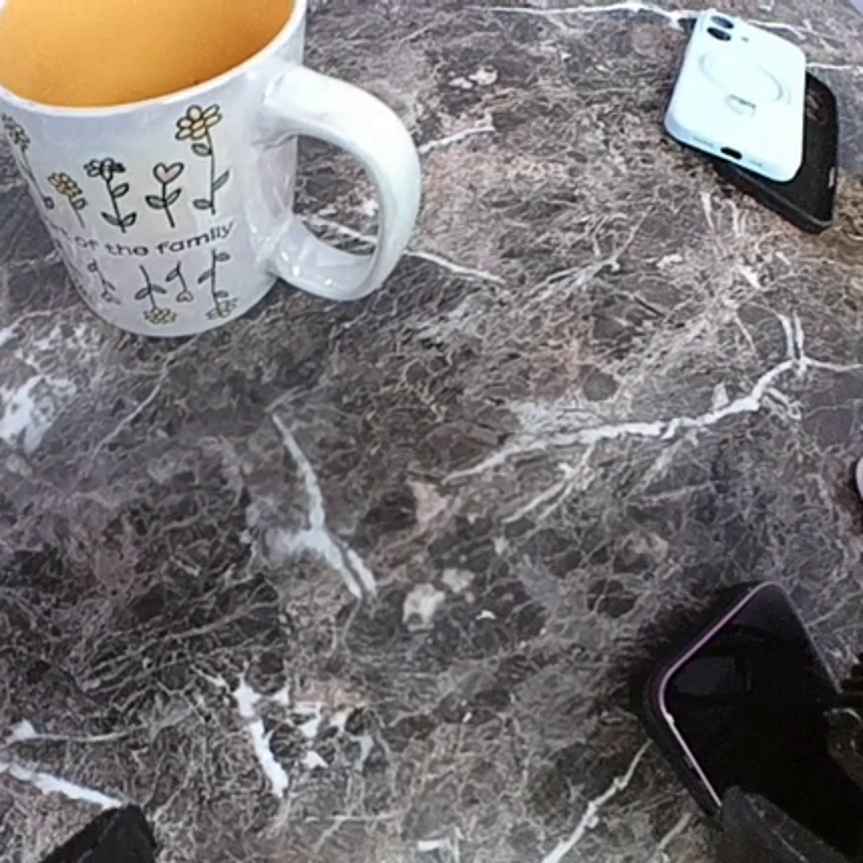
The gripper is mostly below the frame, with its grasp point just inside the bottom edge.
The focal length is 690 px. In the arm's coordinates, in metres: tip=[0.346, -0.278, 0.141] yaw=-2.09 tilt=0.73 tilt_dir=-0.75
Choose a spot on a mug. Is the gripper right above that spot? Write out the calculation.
Mug: pixel (165, 141)
Where the gripper would land: (355, 763)
Gap right in the image ≈ -0.056 m
Gap up in the image ≈ 0.143 m
Image right, in the arm's axes = (cos(yaw), sin(yaw)) = (cos(-2.09), sin(-2.09)) = (-0.496, -0.868)
Image up, in the arm's axes = (-sin(yaw), cos(yaw)) = (0.868, -0.496)
Move = gap right × image right + gap up × image up = -0.056 × (-0.496, -0.868) + 0.143 × (0.868, -0.496) = (0.152, -0.022) m
Target = tip + move = (0.346, -0.278) + (0.152, -0.022) = (0.498, -0.300) m
Length of the move = √(0.152² + (-0.022)²) = 0.154 m
Lined up (within 0.02 m)? 0.154 ≥ 0.02, so no
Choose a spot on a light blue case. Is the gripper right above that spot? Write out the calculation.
Light blue case: pixel (739, 85)
Where the gripper would land: (355, 763)
Gap right in the image ≈ 0.206 m
Gap up in the image ≈ 0.329 m
Image right, in the arm's axes = (cos(yaw), sin(yaw)) = (cos(-2.09), sin(-2.09)) = (-0.496, -0.868)
Image up, in the arm's axes = (-sin(yaw), cos(yaw)) = (0.868, -0.496)
Move = gap right × image right + gap up × image up = 0.206 × (-0.496, -0.868) + 0.329 × (0.868, -0.496) = (0.183, -0.342) m
Target = tip + move = (0.346, -0.278) + (0.183, -0.342) = (0.529, -0.620) m
Length of the move = √(0.183² + (-0.342)²) = 0.388 m
Lined up (within 0.02 m)? 0.388 ≥ 0.02, so no
